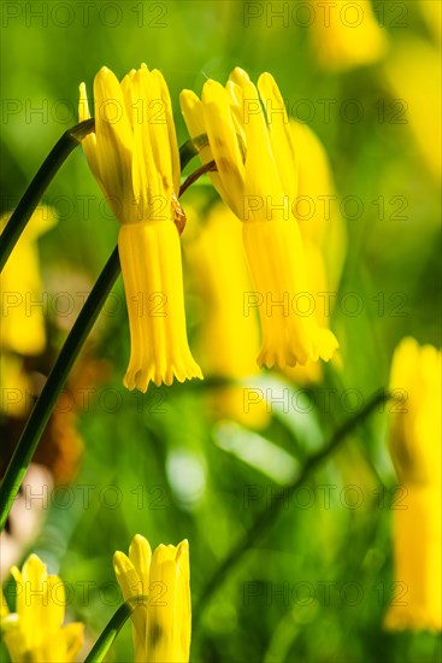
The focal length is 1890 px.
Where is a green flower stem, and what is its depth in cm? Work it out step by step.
Location: (277, 504)
Edge pixels: (193, 627), (378, 393)
Apparent size = sqrt((378 - 193)**2 + (627 - 393)**2) = 298 px
Actual size ~ 4.5 cm
Depth = focal length * actual size / apparent size = 1890 * 4.5 / 298 = 28.5 cm
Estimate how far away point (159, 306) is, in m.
0.219
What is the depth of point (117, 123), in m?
0.210
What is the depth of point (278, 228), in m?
0.223
